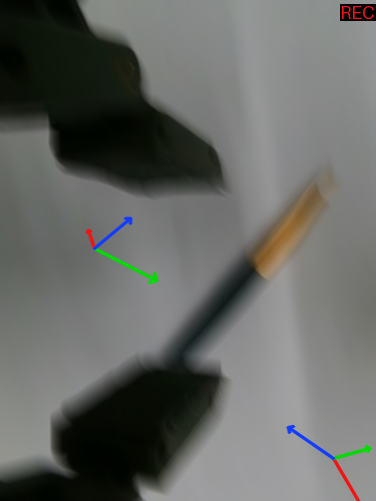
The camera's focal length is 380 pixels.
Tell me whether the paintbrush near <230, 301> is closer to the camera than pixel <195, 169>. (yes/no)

no

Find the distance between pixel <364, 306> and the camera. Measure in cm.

14.4 centimetres

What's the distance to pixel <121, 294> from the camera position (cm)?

14.2 centimetres

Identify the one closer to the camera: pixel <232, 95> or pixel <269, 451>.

pixel <232, 95>

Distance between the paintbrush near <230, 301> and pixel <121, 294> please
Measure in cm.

4.1 centimetres

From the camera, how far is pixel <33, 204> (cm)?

13.7 centimetres

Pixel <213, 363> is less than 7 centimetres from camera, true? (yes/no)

no

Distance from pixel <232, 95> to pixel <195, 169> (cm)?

5.7 centimetres

